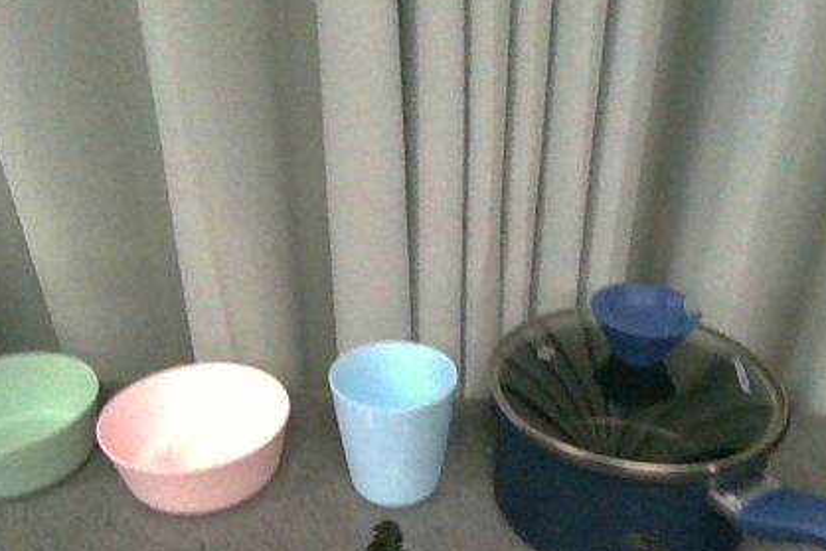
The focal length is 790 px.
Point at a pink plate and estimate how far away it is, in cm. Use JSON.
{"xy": [188, 435], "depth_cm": 53.8}
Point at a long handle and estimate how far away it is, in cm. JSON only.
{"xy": [781, 514], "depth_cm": 36.3}
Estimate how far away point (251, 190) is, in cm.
51.1
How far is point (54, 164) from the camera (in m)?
0.508
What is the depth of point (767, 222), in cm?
51.0
